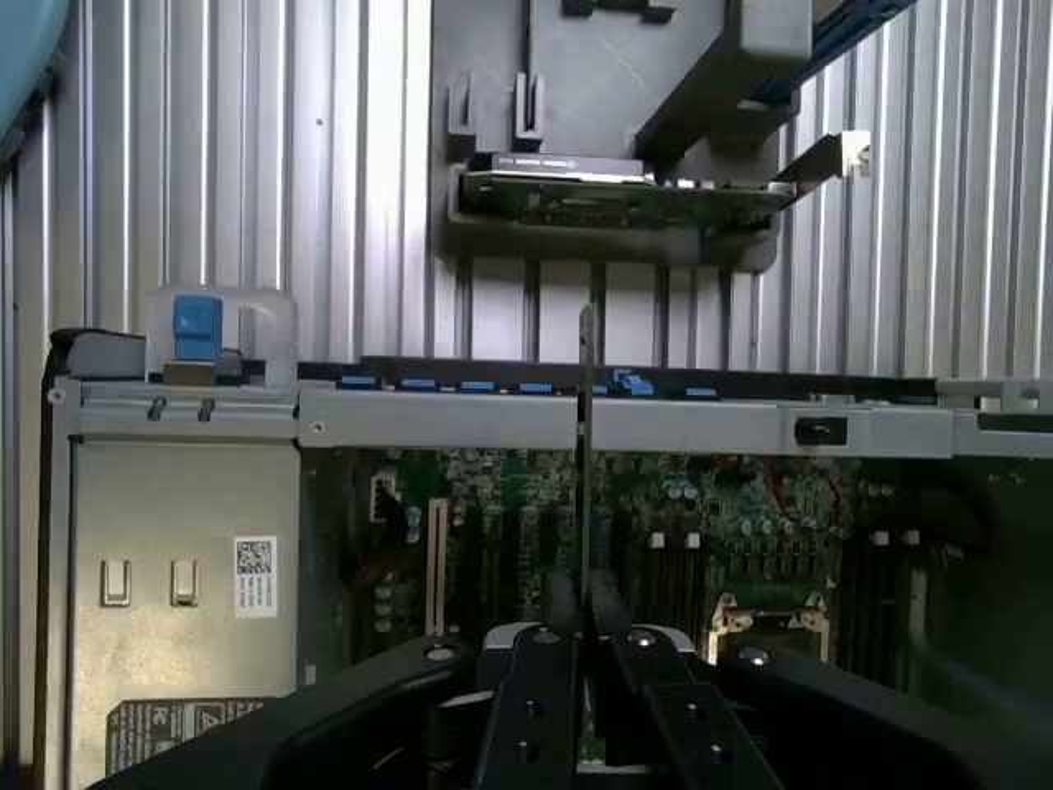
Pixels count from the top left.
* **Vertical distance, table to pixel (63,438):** 6.6 in
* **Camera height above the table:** 14.8 in
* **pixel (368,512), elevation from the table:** 1.1 in
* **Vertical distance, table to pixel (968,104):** 0.0 in
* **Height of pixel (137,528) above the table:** 6.5 in
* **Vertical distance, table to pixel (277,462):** 6.5 in
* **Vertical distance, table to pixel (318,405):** 6.7 in
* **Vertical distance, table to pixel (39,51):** 1.4 in
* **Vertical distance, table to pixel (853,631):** 0.9 in
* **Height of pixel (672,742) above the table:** 12.0 in
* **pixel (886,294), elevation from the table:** 0.0 in
